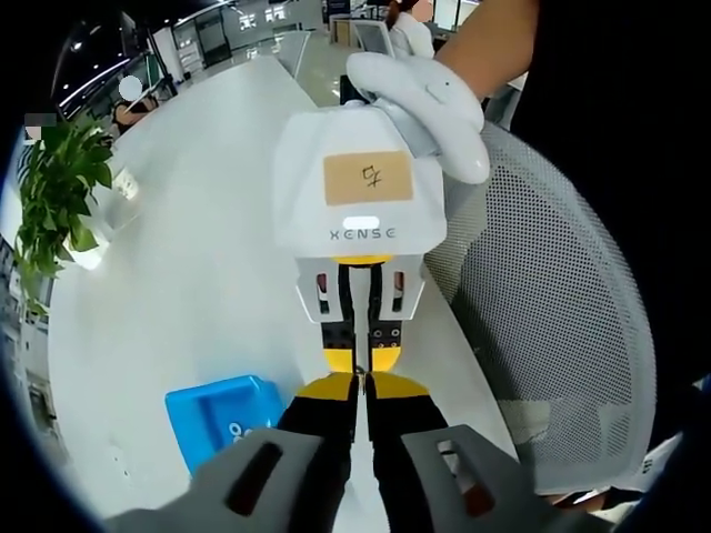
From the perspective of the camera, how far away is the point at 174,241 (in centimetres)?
28.5

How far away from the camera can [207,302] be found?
0.798ft

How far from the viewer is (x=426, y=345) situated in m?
0.222

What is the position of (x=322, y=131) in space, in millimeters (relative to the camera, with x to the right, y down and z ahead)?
(-12, -42, 63)

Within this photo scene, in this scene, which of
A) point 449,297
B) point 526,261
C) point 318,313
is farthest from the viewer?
point 449,297

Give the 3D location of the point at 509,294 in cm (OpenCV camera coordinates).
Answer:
(15.5, 2.9, 20.6)

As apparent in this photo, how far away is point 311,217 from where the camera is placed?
66 mm

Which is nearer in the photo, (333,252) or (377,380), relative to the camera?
(333,252)

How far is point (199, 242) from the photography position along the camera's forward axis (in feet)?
0.927

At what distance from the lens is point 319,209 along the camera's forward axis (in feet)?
0.213

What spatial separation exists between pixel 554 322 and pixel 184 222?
0.511 m

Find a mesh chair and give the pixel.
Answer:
(556,301)

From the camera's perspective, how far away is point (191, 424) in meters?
0.154

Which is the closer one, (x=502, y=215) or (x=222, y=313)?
(x=502, y=215)

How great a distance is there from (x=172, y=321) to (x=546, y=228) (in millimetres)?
438

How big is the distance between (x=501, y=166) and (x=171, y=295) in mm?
424

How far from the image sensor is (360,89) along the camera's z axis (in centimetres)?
6.2

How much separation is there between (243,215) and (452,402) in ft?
1.146
